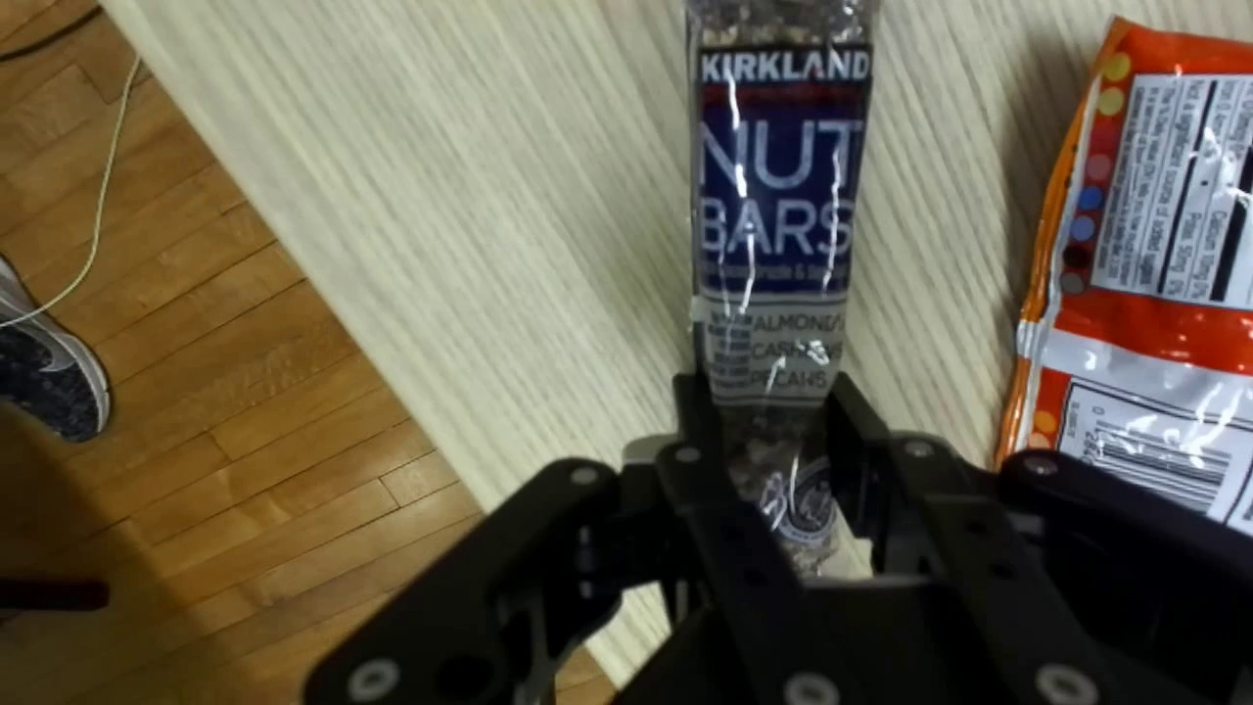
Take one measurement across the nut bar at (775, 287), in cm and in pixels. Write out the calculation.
True size ≈ 3.2 cm
Endpoints: (692, 287), (848, 287)
Size in pixels = 848 - 692 = 156 px
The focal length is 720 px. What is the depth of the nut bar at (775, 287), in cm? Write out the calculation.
Depth = focal length · true size / size in pixels = 720 · 3.2 / 156 = 14.8 cm
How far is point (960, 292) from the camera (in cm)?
18.0
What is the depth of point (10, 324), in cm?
96.9
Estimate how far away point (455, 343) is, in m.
0.193
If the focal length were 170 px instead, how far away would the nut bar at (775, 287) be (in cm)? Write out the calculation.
Depth = focal length · true size / size in pixels = 170 · 3.2 / 156 = 3.5 cm
